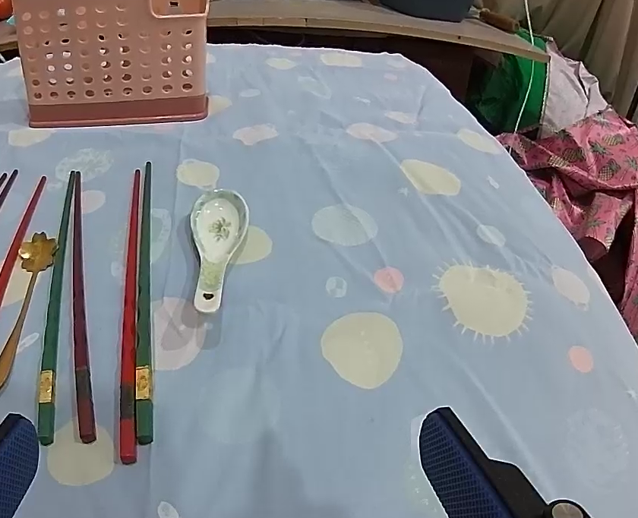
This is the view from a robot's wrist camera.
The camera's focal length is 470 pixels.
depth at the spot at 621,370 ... 10 inches
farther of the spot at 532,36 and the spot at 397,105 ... the spot at 532,36
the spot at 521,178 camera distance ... 17 inches
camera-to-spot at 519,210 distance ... 15 inches
